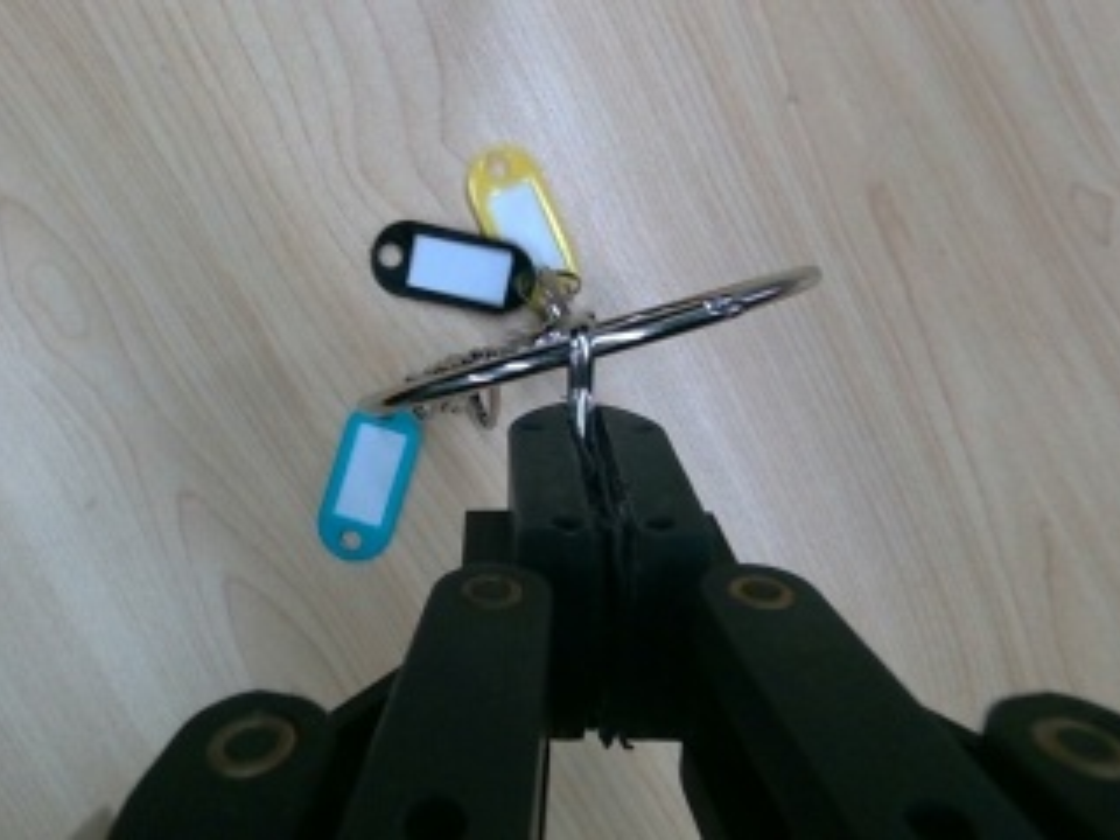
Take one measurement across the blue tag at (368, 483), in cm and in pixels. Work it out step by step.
Actual size ≈ 2.1 cm
Endpoints: (334, 473), (404, 495)
Size in the image = √((404 − 334)² + (495 − 473)²) = 73 px
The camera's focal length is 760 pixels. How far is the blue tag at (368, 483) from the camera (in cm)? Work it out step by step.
Depth = focal length × actual size / size in the image = 760 × 2.1 / 73 = 21.9 cm
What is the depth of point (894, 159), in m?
0.224
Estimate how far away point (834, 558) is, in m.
0.232
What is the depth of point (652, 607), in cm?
8.0
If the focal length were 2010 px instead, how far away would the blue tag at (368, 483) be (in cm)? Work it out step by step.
Depth = focal length × actual size / size in the image = 2010 × 2.1 / 73 = 57.8 cm
